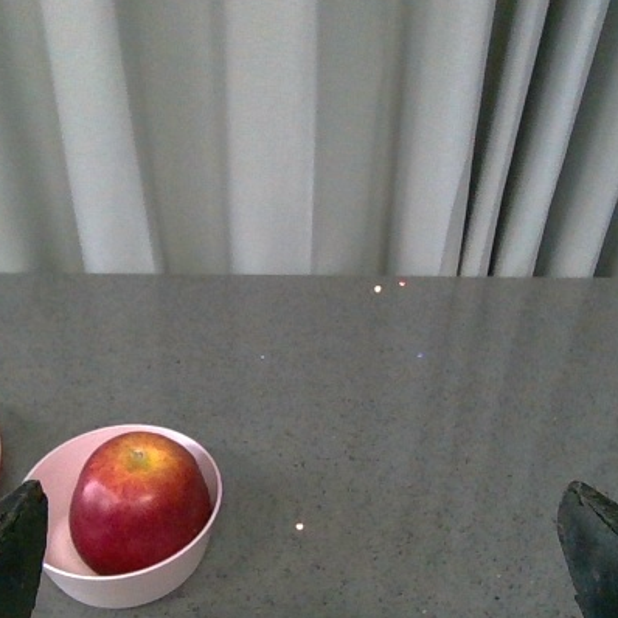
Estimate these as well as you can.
### Would turning the camera left reduce the error in centring the apple?
A: yes
B: no
A

### Is there more horizontal room between the apple and the right edge of the photo than between it and the left edge?
A: no
B: yes
B

